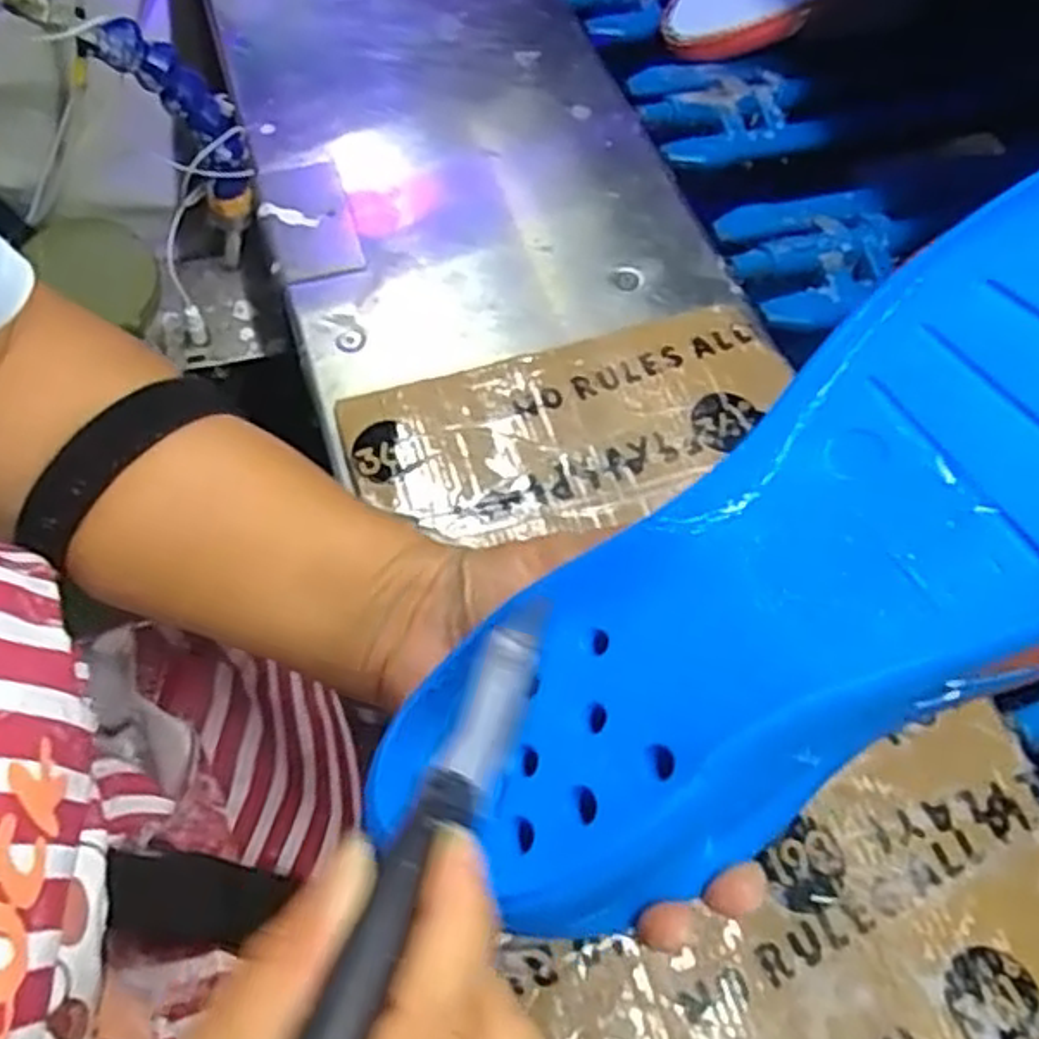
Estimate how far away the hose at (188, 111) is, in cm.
51.4
